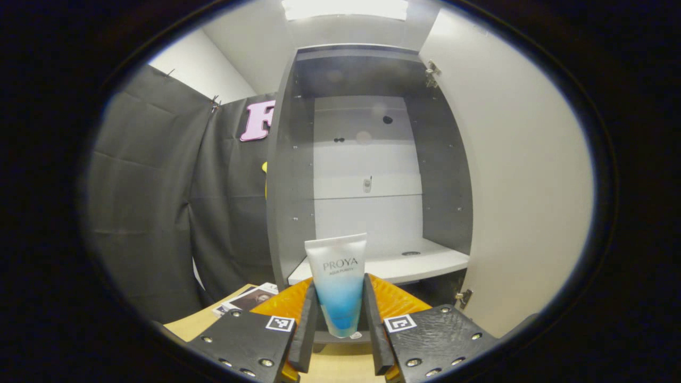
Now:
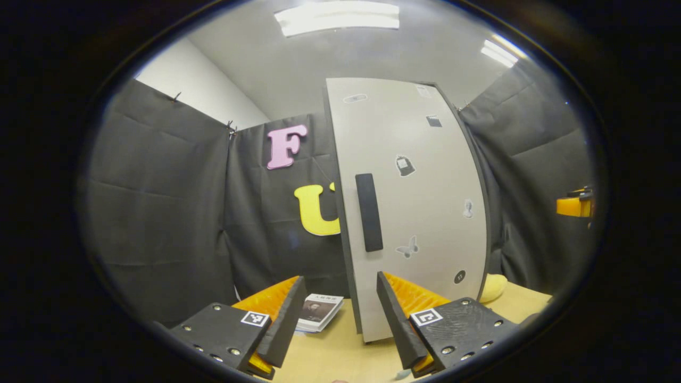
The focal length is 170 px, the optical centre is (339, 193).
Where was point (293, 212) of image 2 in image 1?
[258, 187]
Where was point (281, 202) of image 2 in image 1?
[248, 176]
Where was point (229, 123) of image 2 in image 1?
[214, 98]
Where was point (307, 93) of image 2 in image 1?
hidden
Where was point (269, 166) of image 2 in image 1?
[242, 138]
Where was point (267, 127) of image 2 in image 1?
[249, 101]
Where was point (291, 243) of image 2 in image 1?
[250, 220]
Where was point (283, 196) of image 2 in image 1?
[251, 170]
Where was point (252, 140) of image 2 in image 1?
[232, 113]
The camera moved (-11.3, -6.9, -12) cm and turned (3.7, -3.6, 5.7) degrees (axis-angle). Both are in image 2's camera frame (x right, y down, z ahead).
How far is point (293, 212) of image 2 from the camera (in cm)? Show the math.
In image 1: (258, 187)
Lens distortion: too large to triangulate
Depth by eye ≈ 101.0 cm
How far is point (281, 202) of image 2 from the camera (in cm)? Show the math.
In image 1: (248, 176)
Lens distortion: too large to triangulate
Depth by eye ≈ 102.6 cm
